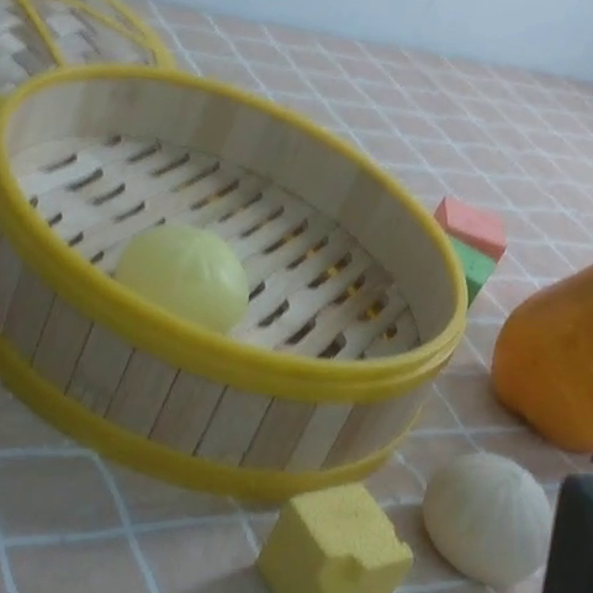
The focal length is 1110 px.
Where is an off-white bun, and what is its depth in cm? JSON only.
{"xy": [488, 509], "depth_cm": 42.2}
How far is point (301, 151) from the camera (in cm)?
56.5
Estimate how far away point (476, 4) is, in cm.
96.0
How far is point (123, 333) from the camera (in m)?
0.392
